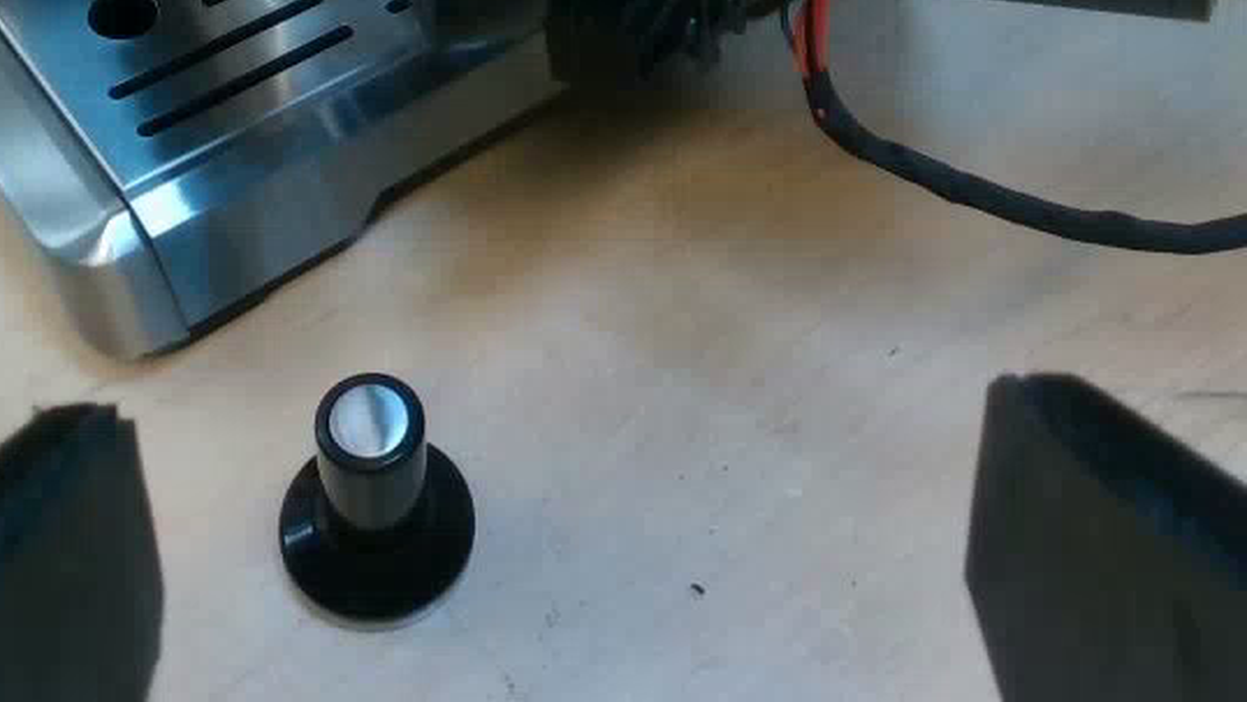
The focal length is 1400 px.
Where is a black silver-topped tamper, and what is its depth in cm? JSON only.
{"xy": [372, 499], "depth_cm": 31.8}
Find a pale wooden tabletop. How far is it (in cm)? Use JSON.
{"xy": [738, 286], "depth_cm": 41.6}
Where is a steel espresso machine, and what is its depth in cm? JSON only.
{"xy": [225, 170], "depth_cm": 36.3}
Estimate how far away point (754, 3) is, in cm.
32.2
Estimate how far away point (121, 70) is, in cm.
37.7
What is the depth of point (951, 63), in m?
0.473
